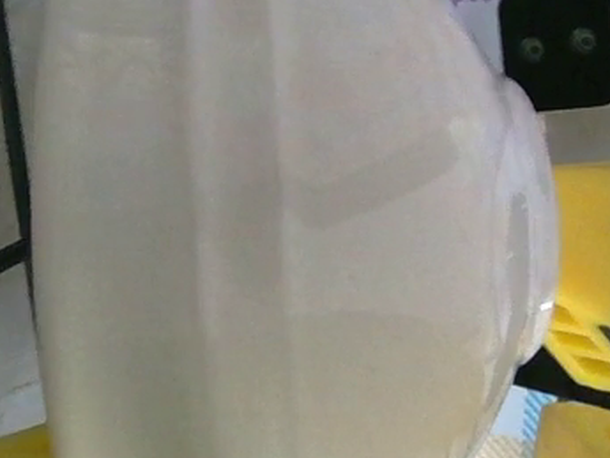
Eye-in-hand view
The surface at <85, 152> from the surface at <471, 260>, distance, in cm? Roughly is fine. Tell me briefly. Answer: distance from the surface at <85, 152> to the surface at <471, 260> is roughly 4cm
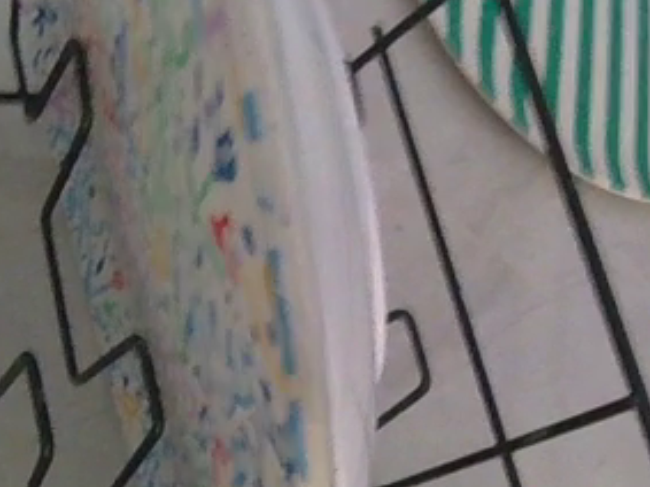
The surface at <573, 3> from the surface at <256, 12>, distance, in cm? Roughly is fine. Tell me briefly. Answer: distance from the surface at <573, 3> to the surface at <256, 12> is roughly 40cm
